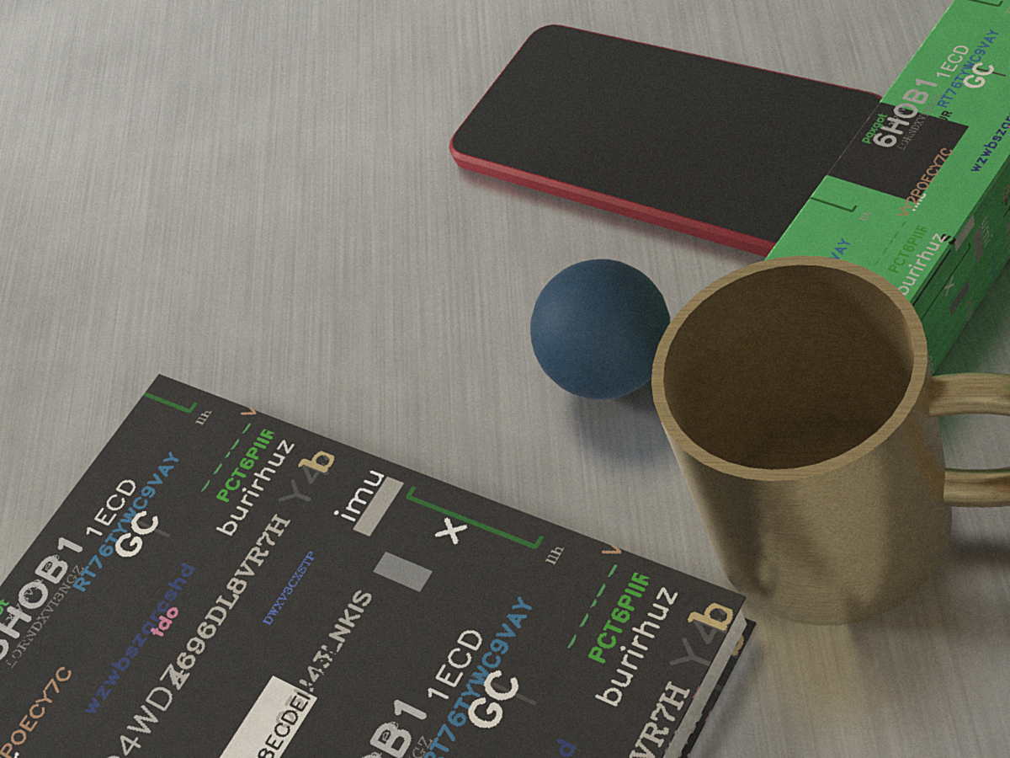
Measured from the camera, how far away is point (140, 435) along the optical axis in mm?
500

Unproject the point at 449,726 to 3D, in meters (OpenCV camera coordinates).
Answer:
(-0.015, 0.093, 0.403)

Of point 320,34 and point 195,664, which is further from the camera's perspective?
point 320,34

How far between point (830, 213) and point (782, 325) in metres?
0.050

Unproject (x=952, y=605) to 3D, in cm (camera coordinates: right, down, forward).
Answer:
(11.8, 6.0, 39.7)

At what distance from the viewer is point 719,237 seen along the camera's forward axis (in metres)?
0.488

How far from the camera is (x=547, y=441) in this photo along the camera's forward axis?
0.468 metres

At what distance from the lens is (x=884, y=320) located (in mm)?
380

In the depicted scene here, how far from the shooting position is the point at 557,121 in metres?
0.537

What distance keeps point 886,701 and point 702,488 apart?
77mm

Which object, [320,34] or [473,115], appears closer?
[473,115]

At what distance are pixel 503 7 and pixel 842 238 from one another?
0.223m

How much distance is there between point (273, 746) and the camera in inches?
16.40

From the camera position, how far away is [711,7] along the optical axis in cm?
55.9

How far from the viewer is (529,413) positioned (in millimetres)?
477

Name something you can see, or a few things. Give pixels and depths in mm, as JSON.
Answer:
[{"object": "phone", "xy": [661, 134], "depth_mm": 518}]

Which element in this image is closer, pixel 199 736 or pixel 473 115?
pixel 199 736

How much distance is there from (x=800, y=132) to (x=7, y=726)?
1.021ft
